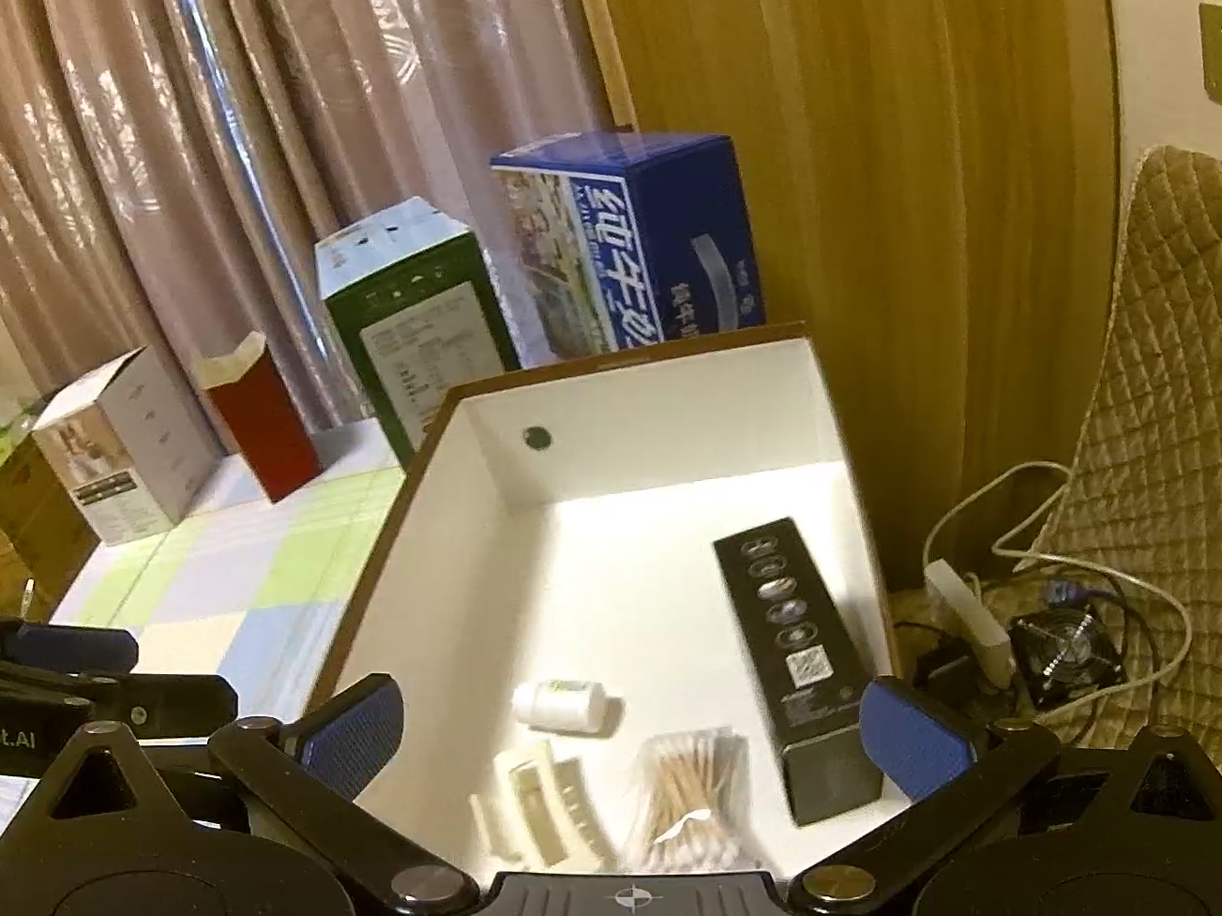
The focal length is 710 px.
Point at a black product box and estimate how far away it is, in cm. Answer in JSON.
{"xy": [808, 666], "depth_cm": 27.5}
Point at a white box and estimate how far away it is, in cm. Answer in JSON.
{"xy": [126, 437], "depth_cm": 60.5}
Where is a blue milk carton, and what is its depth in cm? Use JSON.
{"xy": [631, 230], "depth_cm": 44.2}
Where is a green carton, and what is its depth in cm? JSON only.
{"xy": [407, 289], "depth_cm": 47.9}
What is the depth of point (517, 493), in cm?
52.4
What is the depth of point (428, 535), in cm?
40.1
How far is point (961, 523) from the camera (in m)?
0.794
